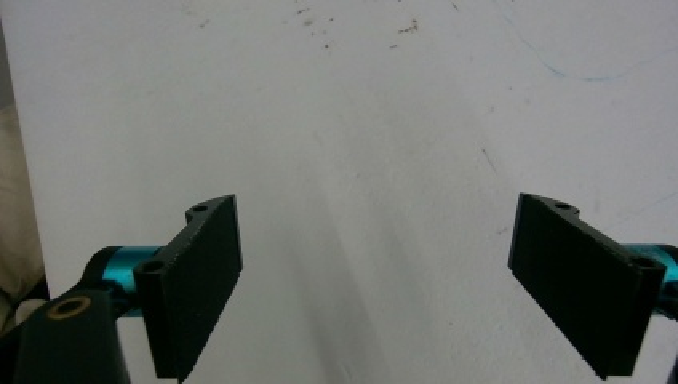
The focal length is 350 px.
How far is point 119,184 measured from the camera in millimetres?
191

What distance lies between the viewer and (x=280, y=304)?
0.169 m

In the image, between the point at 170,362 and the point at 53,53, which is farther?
the point at 53,53

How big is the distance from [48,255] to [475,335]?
219 mm

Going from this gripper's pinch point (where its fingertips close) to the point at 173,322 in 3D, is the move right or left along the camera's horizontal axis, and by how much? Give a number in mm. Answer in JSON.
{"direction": "left", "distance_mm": 40}

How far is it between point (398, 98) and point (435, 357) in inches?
5.46

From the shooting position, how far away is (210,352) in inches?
6.41

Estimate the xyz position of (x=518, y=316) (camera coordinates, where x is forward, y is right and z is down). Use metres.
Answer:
(0.165, 0.086, 0.059)

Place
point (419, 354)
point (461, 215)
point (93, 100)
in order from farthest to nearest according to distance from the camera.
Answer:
point (93, 100), point (461, 215), point (419, 354)

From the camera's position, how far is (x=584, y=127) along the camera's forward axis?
0.641ft

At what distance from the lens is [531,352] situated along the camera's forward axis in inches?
6.28

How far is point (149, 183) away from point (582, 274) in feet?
0.645

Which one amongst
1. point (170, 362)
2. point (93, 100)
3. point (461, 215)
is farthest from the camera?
point (93, 100)

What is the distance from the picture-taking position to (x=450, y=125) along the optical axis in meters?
0.197

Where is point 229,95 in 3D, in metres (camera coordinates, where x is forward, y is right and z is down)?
(0.207, -0.065, -0.058)

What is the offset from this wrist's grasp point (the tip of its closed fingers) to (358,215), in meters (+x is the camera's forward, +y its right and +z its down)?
(0.070, 0.002, 0.006)

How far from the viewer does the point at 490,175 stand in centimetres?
18.7

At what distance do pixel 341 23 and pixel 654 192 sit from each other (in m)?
0.202

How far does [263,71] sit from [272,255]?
11.2 cm

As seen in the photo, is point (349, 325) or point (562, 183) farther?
point (562, 183)

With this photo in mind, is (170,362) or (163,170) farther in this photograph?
(163,170)

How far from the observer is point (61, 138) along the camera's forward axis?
0.201 metres

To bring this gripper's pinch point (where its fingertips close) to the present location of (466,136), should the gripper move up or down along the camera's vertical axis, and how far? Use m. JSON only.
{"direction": "up", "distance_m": 0.037}

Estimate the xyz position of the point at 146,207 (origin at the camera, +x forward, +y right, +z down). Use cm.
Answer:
(18.7, -10.4, 0.8)

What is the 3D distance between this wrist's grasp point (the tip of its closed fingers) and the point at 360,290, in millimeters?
71

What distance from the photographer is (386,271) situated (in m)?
0.173

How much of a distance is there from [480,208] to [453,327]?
6.1 centimetres
